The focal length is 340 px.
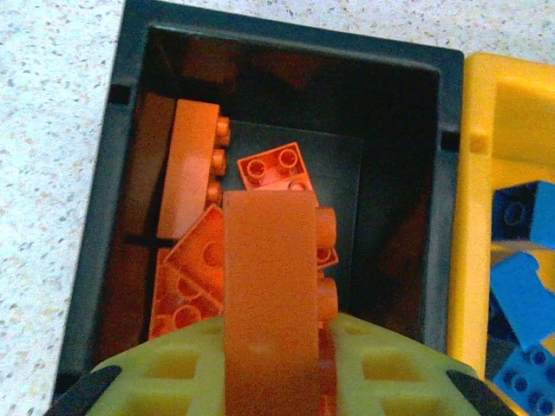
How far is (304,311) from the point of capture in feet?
0.22

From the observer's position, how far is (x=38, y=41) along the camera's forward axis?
18.6cm

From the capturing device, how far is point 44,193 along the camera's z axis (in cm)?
17.8

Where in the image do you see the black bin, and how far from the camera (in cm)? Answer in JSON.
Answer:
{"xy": [286, 43], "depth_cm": 11.5}

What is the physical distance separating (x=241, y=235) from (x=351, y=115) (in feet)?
0.38

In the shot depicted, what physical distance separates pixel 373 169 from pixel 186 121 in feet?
0.31

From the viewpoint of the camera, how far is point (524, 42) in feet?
0.69

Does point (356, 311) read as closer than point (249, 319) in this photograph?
No

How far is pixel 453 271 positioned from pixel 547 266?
5.02 inches

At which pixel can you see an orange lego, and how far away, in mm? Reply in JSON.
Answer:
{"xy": [269, 295], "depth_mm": 66}

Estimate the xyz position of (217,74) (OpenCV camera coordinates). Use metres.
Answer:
(-0.025, -0.055, 0.138)

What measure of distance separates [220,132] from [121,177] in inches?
2.47

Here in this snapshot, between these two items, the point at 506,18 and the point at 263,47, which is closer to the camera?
the point at 263,47

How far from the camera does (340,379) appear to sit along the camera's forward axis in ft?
0.20

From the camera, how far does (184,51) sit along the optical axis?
0.12 meters

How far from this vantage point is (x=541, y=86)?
12.0cm

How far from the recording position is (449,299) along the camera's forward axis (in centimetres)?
10.9

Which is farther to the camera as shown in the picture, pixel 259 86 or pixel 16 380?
pixel 16 380

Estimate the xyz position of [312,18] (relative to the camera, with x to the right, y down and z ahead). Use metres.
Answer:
(0.021, -0.113, 0.201)
